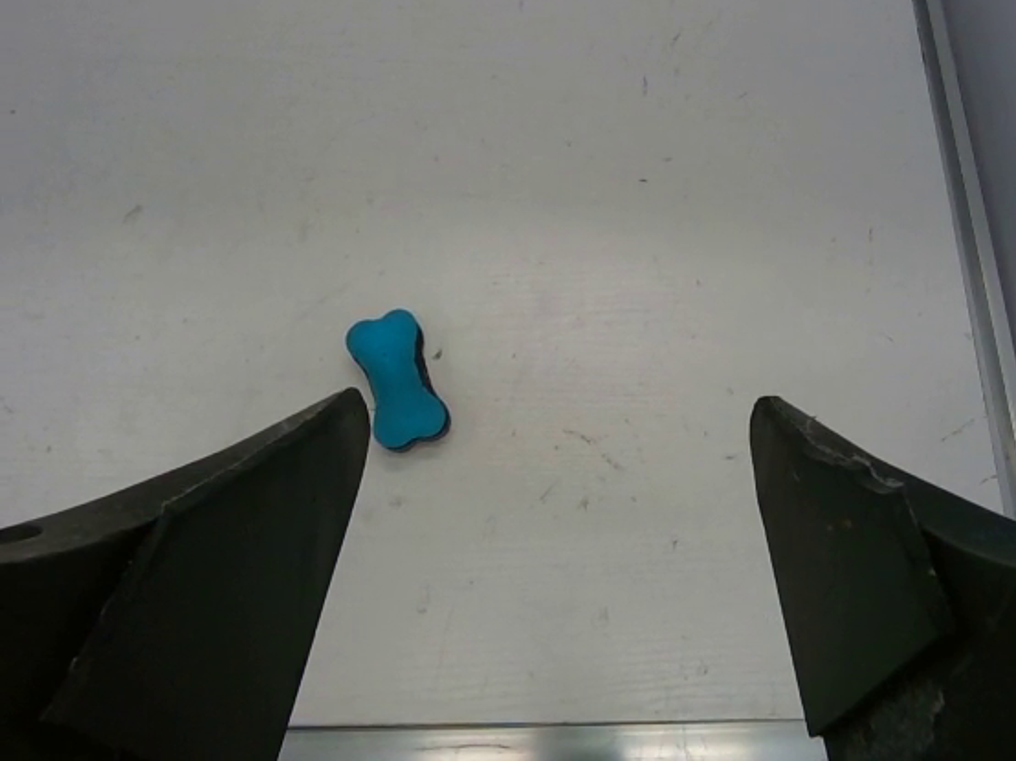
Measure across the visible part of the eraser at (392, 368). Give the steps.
Real span ~ 7.2 cm
Endpoints: (376, 317), (417, 443)
Span in pixels = sqrt((417 - 376)**2 + (443 - 317)**2) = 133 px
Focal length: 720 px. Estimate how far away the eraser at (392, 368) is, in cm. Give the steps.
Distance from the camera = focal length * real span / span in pixels = 720 * 7.2 / 133 = 39.0 cm
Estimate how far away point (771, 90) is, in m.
0.467
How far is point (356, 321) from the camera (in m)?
0.389
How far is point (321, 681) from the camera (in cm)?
35.4
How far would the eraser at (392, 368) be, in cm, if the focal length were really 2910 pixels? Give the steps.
Distance from the camera = focal length * real span / span in pixels = 2910 * 7.2 / 133 = 157.5 cm
